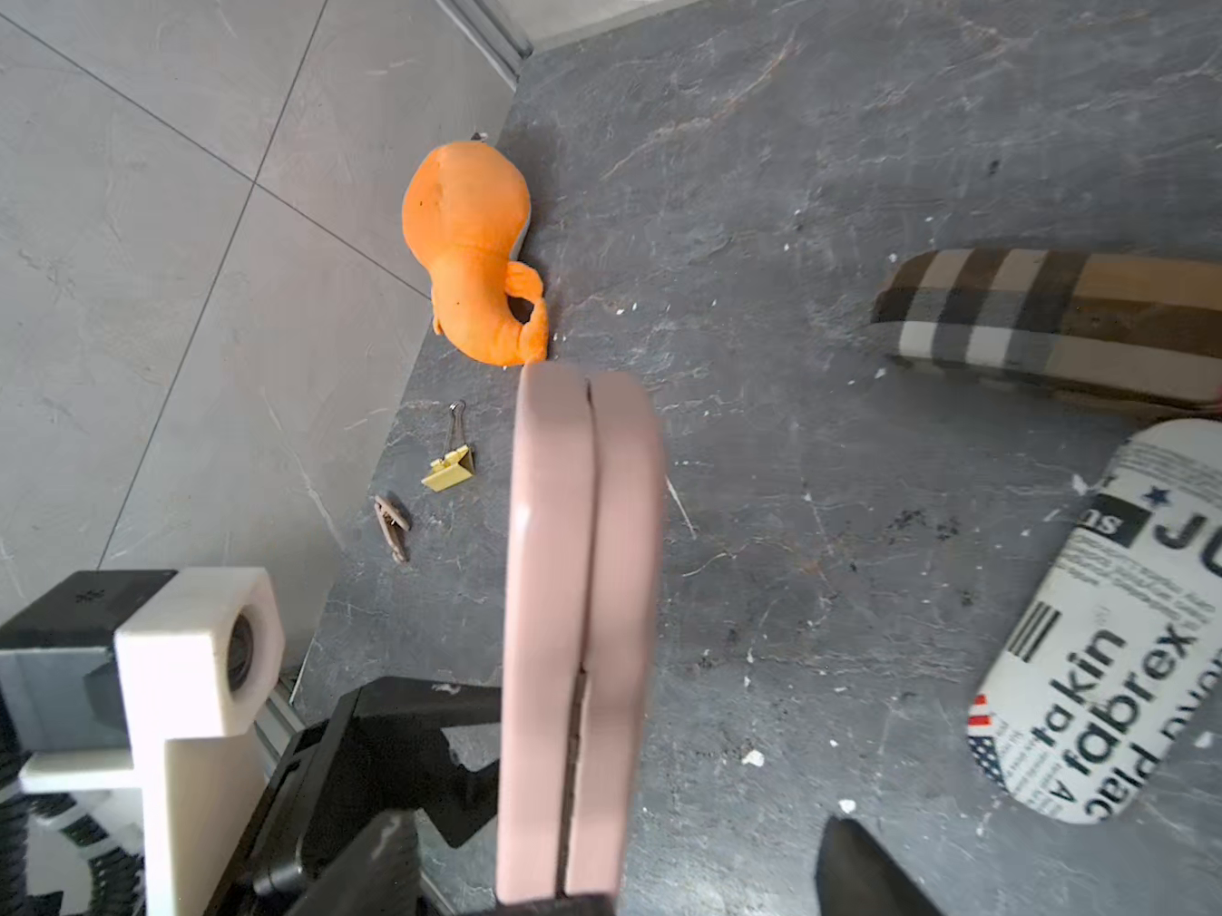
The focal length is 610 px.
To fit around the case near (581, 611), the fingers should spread 2.9 centimeters.
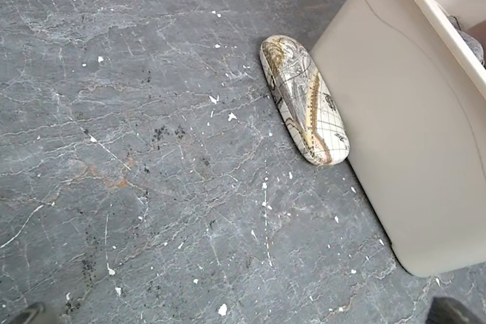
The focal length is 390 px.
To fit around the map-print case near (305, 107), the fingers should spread 6.1 centimeters.
